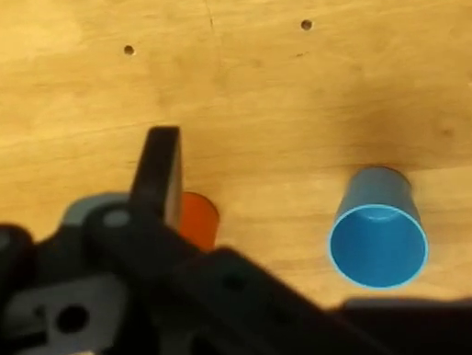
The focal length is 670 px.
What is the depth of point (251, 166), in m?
0.616
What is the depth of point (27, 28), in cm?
61.0
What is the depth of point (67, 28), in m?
0.602
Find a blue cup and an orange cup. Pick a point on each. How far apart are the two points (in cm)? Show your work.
Blue cup: at (379, 241), depth ≈ 57.4 cm
Orange cup: at (198, 220), depth ≈ 59.6 cm
Offset in the image plane ≈ 15.6 cm
Depth offset = 59.6 - 57.4 = 2.2 cm
Total distance = √(offset in the image plane² + depth offset²) = √(15.6² + 2.2²) = 15.8 cm
